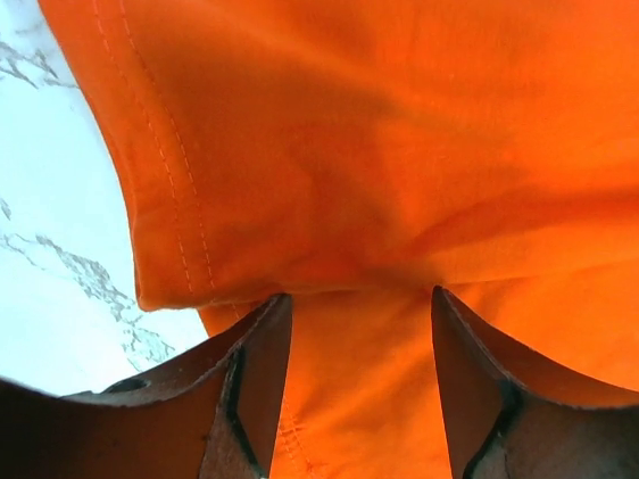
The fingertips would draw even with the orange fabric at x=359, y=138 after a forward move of 28 millimeters.
